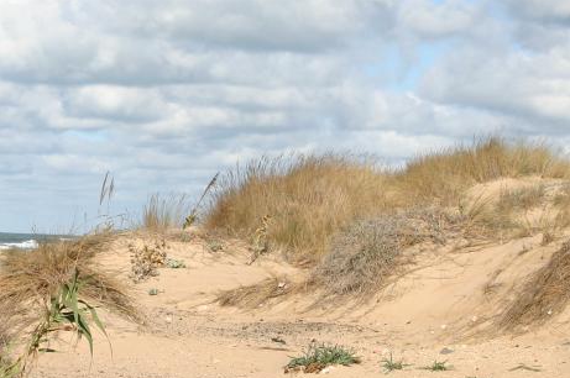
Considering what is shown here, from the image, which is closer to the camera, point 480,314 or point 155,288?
point 480,314

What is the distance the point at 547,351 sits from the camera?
1161 centimetres

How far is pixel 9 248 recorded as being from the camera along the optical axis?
13.4m

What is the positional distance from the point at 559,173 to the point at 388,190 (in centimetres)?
281

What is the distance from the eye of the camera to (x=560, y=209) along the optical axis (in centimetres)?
1591

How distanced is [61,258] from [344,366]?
11.5 feet

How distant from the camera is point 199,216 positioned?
20746 mm

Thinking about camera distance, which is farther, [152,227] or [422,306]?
[152,227]

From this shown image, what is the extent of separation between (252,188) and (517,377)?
33.3 ft

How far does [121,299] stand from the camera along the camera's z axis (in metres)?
12.2

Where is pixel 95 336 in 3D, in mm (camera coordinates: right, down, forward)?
(-1949, 1526, 11651)

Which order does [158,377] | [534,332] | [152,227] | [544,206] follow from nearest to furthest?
[158,377], [534,332], [544,206], [152,227]

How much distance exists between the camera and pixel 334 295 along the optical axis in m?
15.5

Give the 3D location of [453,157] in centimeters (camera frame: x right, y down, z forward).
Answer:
(287, -55, 1992)

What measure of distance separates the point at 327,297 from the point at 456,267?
5.77 ft

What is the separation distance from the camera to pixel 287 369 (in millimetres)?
11217

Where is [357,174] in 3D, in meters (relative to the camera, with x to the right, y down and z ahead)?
(1.29, -0.26, 20.61)

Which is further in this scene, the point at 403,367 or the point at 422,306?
the point at 422,306

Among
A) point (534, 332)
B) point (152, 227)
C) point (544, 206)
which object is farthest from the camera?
point (152, 227)

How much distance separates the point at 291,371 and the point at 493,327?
2.81 metres

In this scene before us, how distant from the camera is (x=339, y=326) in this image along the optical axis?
46.9ft

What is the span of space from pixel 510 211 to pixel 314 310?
10.8 feet

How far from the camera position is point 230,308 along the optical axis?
1601 centimetres
